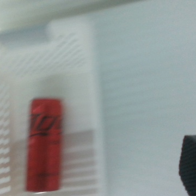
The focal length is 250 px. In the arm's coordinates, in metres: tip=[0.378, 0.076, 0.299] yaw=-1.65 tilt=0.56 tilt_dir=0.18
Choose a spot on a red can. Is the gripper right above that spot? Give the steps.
Red can: at (44, 142)
Where the gripper would land: (106, 146)
Offset right in the image ≈ -0.087 m
Offset up in the image ≈ 0.008 m
Image right, in the arm's axes = (cos(yaw), sin(yaw)) = (cos(-1.65), sin(-1.65)) = (-0.079, -0.997)
Image up, in the arm's axes = (-sin(yaw), cos(yaw)) = (0.997, -0.079)
Move = offset right · image right + offset up · image up = -0.087 · (-0.079, -0.997) + 0.008 · (0.997, -0.079) = (0.015, 0.086) m
New position = tip + move = (0.378, 0.076) + (0.015, 0.086) = (0.393, 0.162) m
Length of the move = √(0.015² + 0.086²) = 0.087 m
Lined up (within 0.02 m)? 0.087 ≥ 0.02, so no
